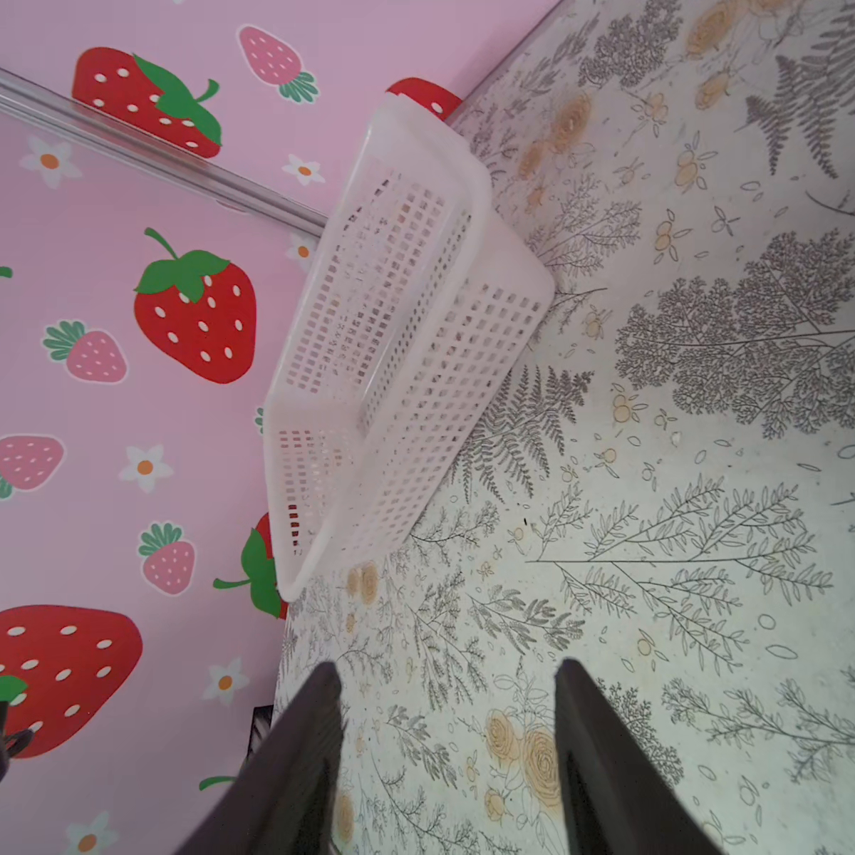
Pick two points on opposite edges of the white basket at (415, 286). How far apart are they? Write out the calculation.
Physical size ≈ 31.6 cm
Edge pixels: (298, 593), (481, 164)
Apparent size = √((481 − 298)² + (593 − 164)²) = 466 px
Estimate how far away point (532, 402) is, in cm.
34.5
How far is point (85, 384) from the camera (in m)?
0.629
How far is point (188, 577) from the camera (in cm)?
68.2
